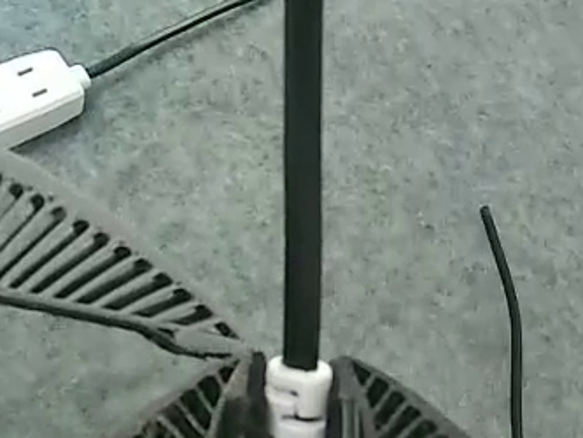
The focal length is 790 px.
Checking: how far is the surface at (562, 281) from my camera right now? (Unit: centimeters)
Somewhere near 39.9 cm.
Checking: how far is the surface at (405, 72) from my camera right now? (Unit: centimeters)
Somewhere near 43.2 cm.
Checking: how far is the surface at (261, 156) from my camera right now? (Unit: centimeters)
Somewhere near 38.6 cm.
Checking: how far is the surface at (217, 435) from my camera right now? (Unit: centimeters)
Somewhere near 10.6 cm.
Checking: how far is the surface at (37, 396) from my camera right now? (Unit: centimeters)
Somewhere near 31.5 cm.
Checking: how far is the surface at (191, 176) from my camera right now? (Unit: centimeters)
Somewhere near 37.2 cm.
